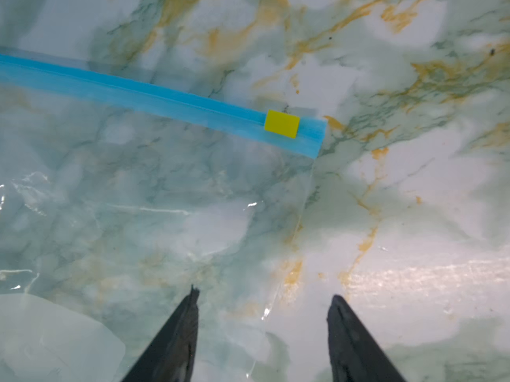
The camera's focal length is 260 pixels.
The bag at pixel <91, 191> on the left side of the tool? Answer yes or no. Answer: yes
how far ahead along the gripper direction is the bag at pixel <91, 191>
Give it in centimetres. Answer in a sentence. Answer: In the gripper's forward direction, the gap from the tips to the bag at pixel <91, 191> measures 6.1 cm.
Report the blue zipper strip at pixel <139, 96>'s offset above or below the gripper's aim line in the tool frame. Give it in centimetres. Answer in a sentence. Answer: Aligning the fingers with the blue zipper strip at pixel <139, 96>, as seen in the wrist camera, takes a vertical move of 5.6 cm up.
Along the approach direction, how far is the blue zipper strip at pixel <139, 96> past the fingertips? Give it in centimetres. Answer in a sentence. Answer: The along-axis distance from the fingertips to the blue zipper strip at pixel <139, 96> works out to 6.6 cm.
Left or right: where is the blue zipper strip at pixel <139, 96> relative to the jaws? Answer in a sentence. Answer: Relative to my fingers, the blue zipper strip at pixel <139, 96> is on my left.
